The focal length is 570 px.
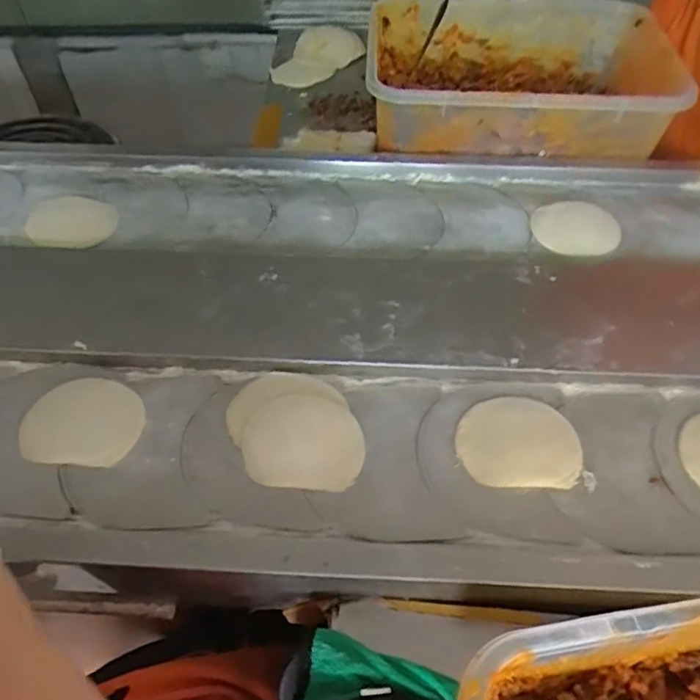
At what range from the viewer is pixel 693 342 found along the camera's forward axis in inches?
20.76

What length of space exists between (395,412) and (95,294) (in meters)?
0.306

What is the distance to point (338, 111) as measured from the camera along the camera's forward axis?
0.848 m

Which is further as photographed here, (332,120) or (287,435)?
(332,120)

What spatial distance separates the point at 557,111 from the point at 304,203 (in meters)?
0.312

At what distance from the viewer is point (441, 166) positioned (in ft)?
2.334

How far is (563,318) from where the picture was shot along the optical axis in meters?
0.541

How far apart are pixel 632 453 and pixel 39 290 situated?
55.9cm

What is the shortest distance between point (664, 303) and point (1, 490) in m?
0.613

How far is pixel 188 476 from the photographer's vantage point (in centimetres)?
46.2

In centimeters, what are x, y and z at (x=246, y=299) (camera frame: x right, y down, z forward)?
(-10.3, -5.1, 56.9)

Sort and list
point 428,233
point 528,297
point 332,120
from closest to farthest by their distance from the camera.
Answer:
point 528,297 → point 428,233 → point 332,120

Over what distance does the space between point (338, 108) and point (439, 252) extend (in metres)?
0.363

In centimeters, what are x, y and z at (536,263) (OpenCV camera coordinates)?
(19.6, -9.1, 59.9)

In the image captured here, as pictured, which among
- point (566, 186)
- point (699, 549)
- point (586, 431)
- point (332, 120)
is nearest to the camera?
point (699, 549)

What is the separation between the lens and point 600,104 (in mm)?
650

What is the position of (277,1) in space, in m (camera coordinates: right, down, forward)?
(-0.123, -0.592, 0.963)

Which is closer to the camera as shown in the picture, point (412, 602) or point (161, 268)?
point (412, 602)

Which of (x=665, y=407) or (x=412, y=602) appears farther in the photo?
(x=665, y=407)

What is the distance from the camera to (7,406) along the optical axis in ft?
1.629

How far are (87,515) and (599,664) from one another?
1.267 feet

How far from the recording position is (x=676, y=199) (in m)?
0.686

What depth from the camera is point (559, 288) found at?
568 millimetres
